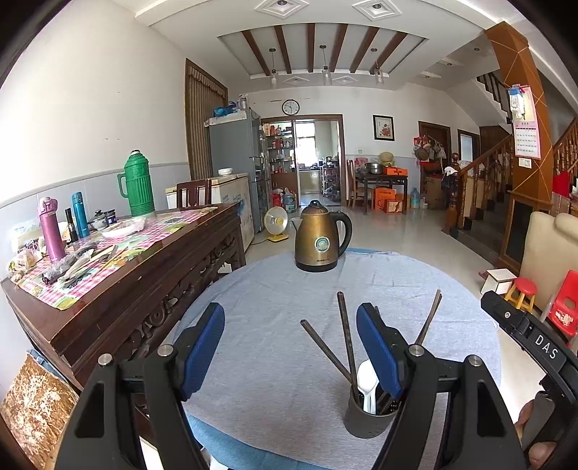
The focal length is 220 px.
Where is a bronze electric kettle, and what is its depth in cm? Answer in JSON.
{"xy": [318, 248], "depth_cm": 73.9}
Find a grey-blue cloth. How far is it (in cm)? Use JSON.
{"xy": [271, 391], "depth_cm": 34.2}
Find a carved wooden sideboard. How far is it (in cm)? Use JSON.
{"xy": [125, 317], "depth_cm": 35.0}
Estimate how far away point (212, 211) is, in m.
0.882
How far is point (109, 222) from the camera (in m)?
0.828
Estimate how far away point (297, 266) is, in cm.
80.6
